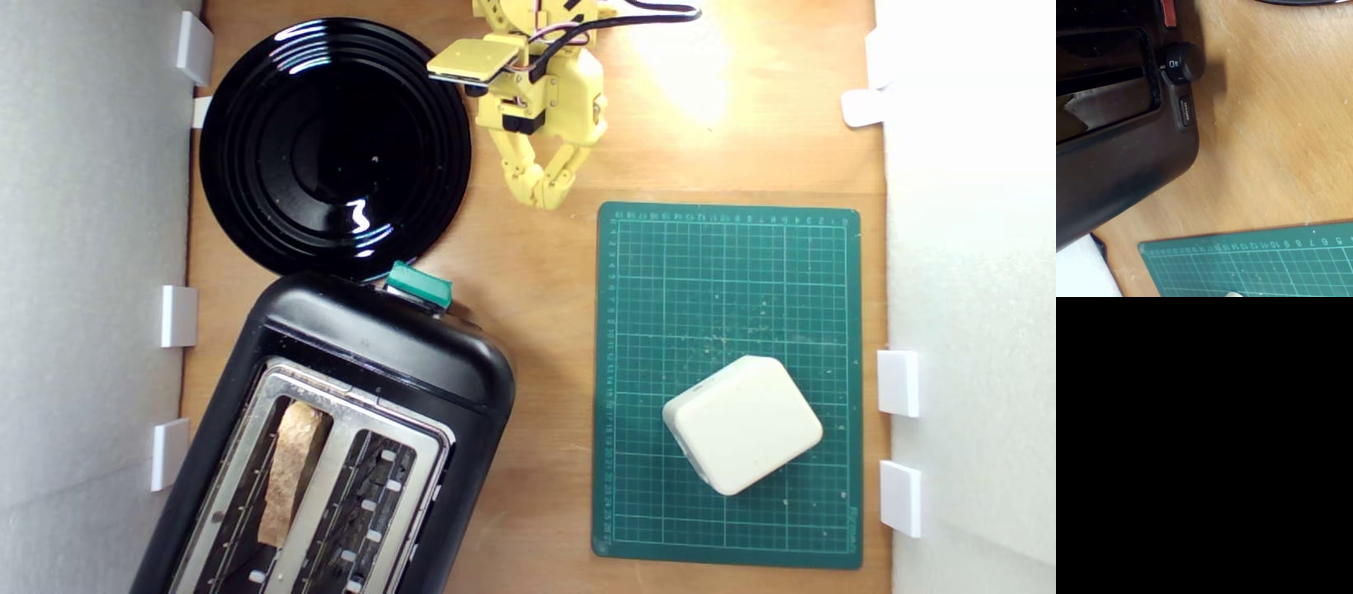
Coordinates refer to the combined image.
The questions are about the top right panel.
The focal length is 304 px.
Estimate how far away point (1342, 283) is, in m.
0.318
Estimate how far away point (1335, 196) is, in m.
0.294
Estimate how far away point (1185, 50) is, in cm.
26.9
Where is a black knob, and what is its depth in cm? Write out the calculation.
Position in the image: (1184, 62)
Edges: (1184, 42), (1184, 83)
Size in pixels = 83 - 42 = 41 px
True size ≈ 3.5 cm
Distance = focal length × true size / size in pixels = 304 × 3.5 / 41 = 26.0 cm
